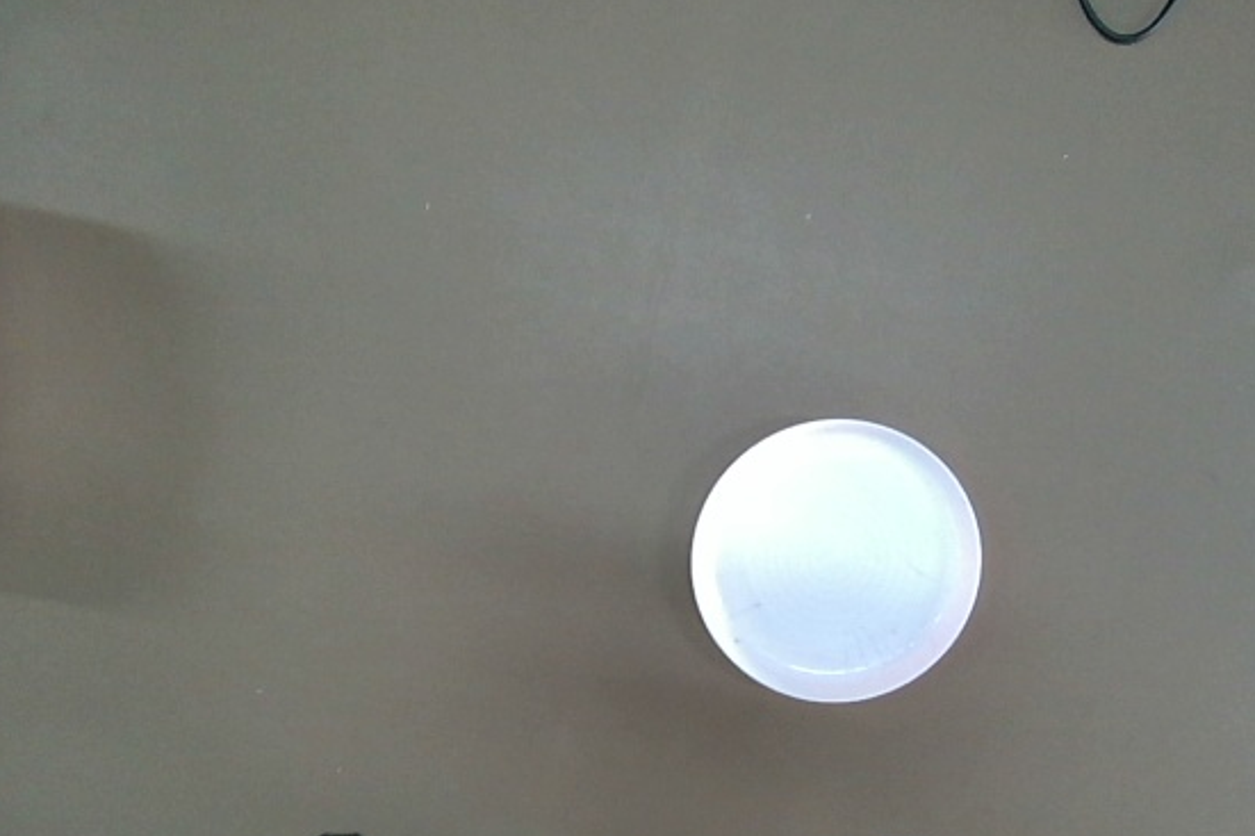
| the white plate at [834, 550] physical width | 18.2 centimeters |
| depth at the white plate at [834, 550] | 57.4 centimeters |
